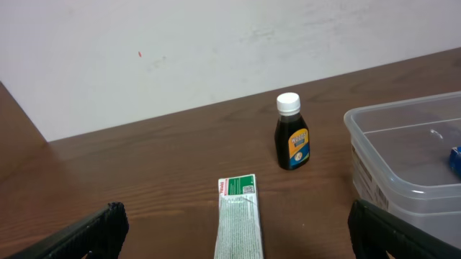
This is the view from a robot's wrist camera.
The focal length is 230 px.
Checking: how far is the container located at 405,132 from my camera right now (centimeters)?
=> It's roughly 27.8 centimeters from the lens.
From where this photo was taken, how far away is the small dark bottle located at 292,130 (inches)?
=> About 12.4 inches from the camera.
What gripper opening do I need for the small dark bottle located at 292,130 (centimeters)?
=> Close to 4.6 centimeters.
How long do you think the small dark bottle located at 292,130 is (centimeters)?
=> It measures roughly 11.2 centimeters.
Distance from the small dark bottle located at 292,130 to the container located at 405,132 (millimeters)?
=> Around 133 millimeters.
